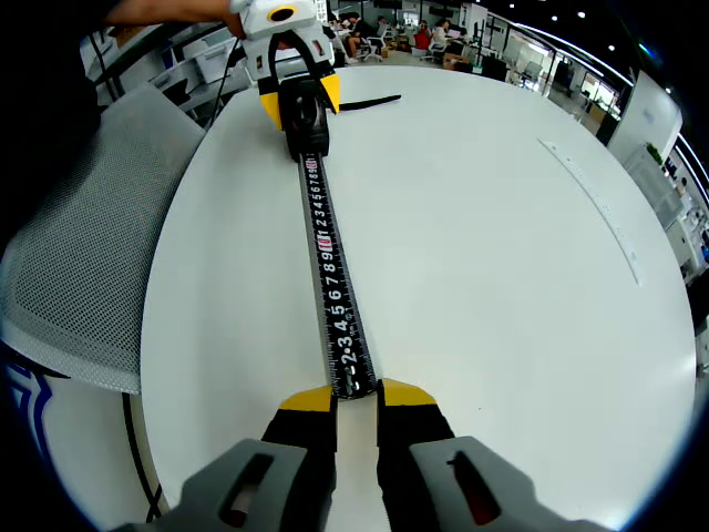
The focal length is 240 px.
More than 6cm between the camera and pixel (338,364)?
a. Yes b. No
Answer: a
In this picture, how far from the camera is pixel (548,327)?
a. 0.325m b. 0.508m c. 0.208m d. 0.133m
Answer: d
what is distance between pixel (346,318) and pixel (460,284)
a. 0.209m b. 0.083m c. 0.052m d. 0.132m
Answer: b
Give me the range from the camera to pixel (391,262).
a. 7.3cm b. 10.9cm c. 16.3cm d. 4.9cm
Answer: c
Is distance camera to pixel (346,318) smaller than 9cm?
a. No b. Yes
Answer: a
